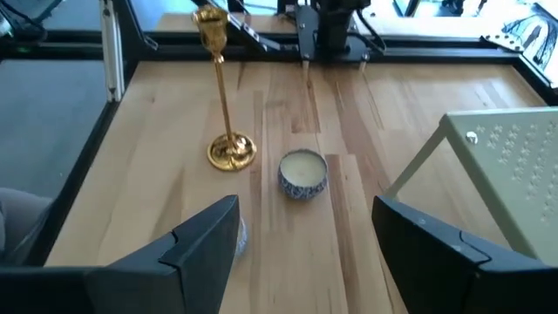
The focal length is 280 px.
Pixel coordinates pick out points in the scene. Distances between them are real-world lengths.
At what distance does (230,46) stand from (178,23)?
15.1 cm

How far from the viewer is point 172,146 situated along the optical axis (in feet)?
1.303

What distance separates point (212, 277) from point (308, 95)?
425 mm

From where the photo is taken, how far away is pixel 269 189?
0.361 meters

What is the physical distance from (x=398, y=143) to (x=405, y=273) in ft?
1.193

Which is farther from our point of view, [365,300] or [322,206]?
[322,206]

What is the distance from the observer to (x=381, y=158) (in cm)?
39.9

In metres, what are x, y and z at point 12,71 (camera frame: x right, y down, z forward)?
(-1.513, -0.476, 1.549)

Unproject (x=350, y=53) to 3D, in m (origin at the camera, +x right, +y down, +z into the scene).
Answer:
(0.120, -0.190, 0.515)

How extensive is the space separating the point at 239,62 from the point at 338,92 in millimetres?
194

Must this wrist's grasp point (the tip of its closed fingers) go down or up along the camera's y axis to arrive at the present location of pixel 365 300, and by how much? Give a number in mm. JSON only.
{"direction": "down", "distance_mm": 127}

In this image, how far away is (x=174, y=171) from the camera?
0.371m

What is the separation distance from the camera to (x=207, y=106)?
1.472 feet

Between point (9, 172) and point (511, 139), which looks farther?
point (9, 172)

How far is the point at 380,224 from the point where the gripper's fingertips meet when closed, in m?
0.026

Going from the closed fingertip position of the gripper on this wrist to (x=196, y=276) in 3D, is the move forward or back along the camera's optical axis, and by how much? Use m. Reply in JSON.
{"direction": "back", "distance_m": 0.043}

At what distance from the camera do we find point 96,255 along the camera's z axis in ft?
0.989

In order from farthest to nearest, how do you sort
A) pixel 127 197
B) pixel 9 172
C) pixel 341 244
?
1. pixel 9 172
2. pixel 127 197
3. pixel 341 244

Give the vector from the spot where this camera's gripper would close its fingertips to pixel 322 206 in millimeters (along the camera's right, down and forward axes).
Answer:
(35, 41, 240)

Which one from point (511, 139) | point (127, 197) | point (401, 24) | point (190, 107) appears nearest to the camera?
point (511, 139)

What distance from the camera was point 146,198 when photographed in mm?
346

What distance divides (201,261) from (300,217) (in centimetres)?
27.7

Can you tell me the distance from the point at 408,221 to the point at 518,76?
633 millimetres

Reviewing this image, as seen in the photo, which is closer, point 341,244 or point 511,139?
point 511,139

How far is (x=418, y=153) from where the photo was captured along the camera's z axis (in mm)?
284

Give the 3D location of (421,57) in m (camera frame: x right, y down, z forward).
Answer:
(0.260, -0.192, 0.535)

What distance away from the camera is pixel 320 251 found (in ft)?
1.032
